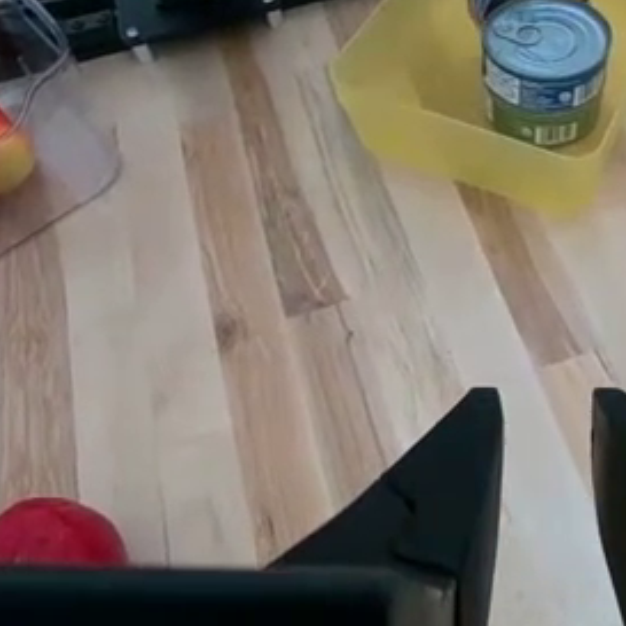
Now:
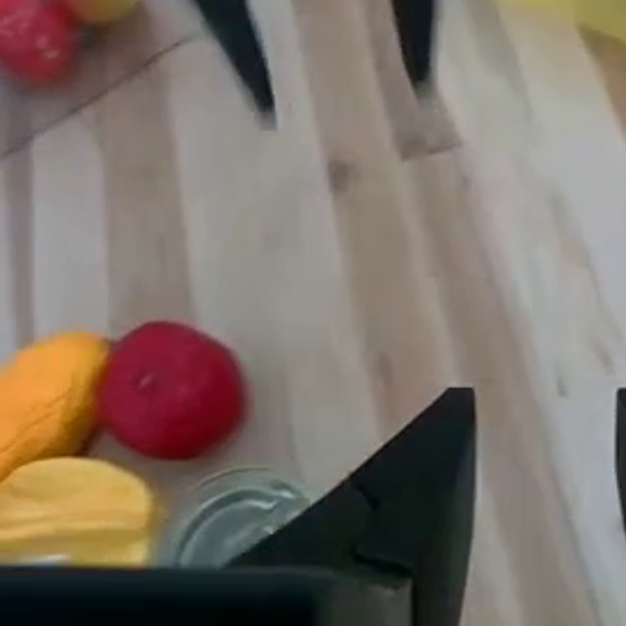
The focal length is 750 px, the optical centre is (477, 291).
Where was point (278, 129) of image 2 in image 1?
[169, 288]
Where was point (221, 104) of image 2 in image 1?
[114, 266]
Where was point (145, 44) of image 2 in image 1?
[39, 209]
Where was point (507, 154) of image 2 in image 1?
[389, 306]
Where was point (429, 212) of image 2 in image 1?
[314, 365]
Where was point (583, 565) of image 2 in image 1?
out of view
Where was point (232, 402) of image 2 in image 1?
hidden
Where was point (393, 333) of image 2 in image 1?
[277, 490]
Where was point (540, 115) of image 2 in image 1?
[419, 267]
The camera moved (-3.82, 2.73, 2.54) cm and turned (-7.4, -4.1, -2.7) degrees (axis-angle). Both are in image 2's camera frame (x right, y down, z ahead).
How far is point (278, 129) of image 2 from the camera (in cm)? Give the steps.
In image 1: (169, 288)
Lens distortion: small
Corrected for the turn = (169, 288) rotated by (7.4, 4.1, 2.7) degrees = (230, 179)
Disparity in y = 179 - 129 = 50 px
Pixels from centre = 179 - 291 = -112 px
Depth = (focal length * move down - pixels from centre * move ahead) / disparity = (750 * 2.73 - (-112) * 2.54) / 50 = (2047.5 - (-284.48)) / 50 = 2331.98 / 50 = 46.6 cm
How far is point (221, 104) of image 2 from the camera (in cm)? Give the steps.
In image 1: (114, 266)
Lens distortion: small
Corrected for the turn = (114, 266) rotated by (7.4, 4.1, 2.7) degrees = (177, 155)
Disparity in y = 155 - 104 = 51 px
Pixels from centre = 155 - 291 = -136 px
Depth = (focal length * move down - pixels from centre * move ahead) / disparity = (750 * 2.73 - (-136) * 2.54) / 51 = (2047.5 - (-345.44)) / 51 = 2392.94 / 51 = 46.9 cm
